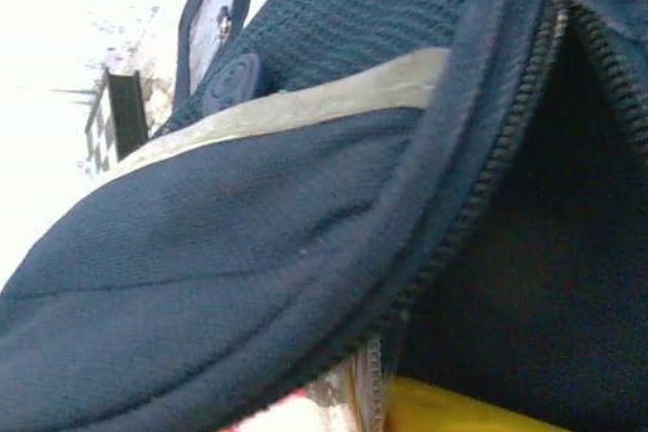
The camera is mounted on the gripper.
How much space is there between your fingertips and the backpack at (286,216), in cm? Roughly 4.6cm.
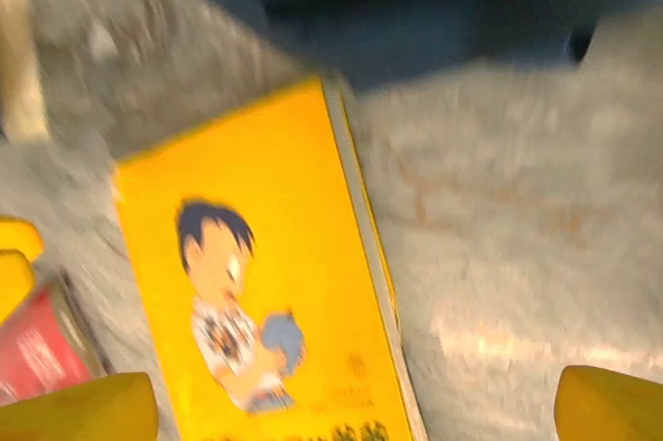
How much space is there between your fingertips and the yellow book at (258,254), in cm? Roughly 12.3cm.
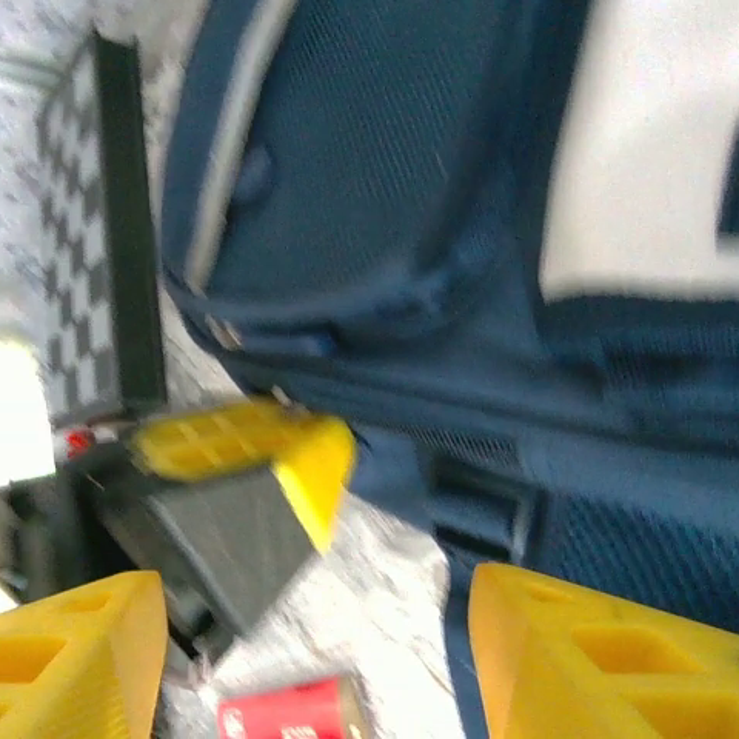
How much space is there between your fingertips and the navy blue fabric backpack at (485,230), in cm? Roughly 9.9cm.
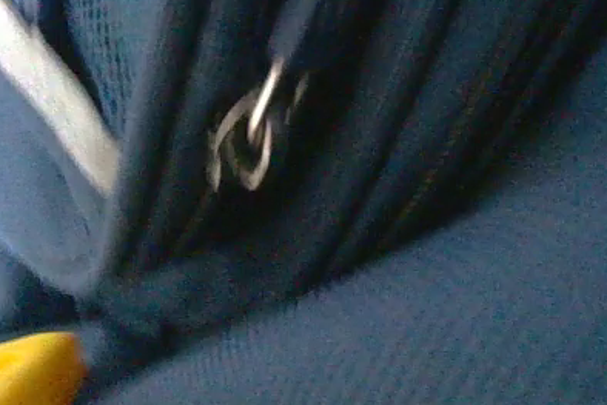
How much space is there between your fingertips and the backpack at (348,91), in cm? Roughly 4.4cm.
